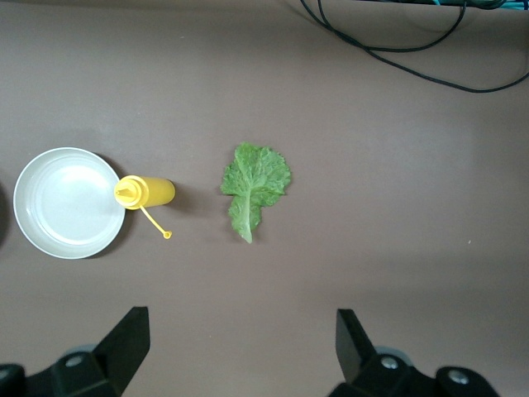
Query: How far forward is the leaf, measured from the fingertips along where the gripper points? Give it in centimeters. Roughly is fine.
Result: 41 cm
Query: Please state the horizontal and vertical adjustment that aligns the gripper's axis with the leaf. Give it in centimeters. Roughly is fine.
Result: right 0 cm, up 6 cm
